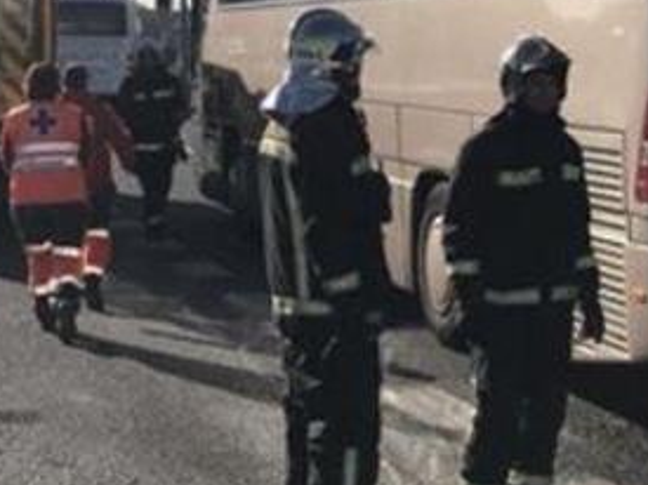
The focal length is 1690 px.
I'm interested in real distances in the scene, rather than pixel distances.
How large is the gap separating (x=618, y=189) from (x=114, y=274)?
657 centimetres

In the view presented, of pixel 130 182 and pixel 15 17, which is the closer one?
pixel 15 17

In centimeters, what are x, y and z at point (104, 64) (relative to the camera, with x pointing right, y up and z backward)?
(-412, 337, -3217)

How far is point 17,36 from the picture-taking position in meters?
16.5

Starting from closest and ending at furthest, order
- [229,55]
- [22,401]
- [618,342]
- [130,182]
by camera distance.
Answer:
1. [618,342]
2. [22,401]
3. [229,55]
4. [130,182]

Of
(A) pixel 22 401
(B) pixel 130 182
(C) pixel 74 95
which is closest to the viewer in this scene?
(A) pixel 22 401

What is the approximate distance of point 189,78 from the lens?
18667mm

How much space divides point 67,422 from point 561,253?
286 cm

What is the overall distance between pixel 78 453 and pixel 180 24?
12531mm

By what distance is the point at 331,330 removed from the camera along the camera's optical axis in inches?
210

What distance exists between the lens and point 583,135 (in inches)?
284

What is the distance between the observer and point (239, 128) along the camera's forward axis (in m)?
14.9

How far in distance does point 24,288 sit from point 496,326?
266 inches

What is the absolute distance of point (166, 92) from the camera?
577 inches

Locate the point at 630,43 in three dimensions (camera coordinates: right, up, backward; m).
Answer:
(1.24, 0.81, -6.75)

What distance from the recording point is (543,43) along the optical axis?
584 cm

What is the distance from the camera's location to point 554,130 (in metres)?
5.91

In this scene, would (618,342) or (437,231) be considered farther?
(437,231)

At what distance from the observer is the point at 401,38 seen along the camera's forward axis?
9.76 m

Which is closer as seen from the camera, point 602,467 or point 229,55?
point 602,467

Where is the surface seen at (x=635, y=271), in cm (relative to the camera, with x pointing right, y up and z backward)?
(125, -12, -672)

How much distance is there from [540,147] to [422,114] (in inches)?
141

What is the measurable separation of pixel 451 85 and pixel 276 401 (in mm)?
1956
